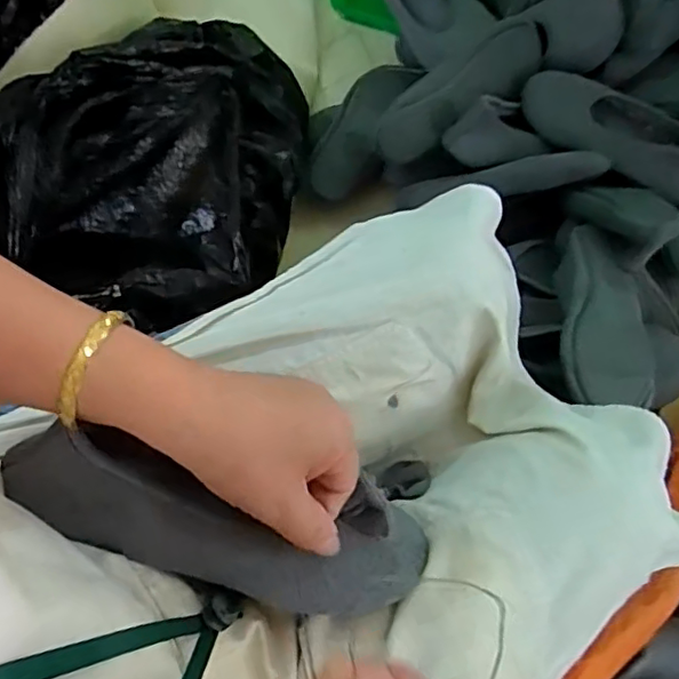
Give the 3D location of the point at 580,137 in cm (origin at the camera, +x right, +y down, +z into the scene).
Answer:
(28.8, -24.1, 79.8)

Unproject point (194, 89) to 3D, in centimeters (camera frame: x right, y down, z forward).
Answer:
(-14.8, -25.5, 67.3)

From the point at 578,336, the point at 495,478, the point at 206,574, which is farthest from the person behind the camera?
the point at 578,336

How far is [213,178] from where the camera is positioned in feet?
2.27

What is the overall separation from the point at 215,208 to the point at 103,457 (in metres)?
0.41

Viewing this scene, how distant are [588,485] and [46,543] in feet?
0.98

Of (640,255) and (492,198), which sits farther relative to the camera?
(640,255)

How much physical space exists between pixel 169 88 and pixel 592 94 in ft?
1.59

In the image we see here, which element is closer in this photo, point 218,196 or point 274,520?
point 274,520

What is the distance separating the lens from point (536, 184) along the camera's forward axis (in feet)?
2.52

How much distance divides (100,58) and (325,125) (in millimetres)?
347

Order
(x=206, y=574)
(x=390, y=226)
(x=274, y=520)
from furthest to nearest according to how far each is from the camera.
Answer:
1. (x=390, y=226)
2. (x=206, y=574)
3. (x=274, y=520)

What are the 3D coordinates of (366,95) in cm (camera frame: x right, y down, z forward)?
(3.6, -33.2, 90.3)

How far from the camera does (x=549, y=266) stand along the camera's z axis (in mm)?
793

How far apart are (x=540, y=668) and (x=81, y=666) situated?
0.27 m

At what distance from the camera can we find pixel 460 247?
17.57 inches

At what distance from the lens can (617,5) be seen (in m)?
0.81

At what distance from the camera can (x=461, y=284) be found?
43.1 cm

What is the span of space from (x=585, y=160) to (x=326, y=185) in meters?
0.33

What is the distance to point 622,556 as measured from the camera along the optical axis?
380mm

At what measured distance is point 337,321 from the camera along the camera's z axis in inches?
16.51

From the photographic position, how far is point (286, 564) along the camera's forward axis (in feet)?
1.14

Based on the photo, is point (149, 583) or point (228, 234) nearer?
point (149, 583)
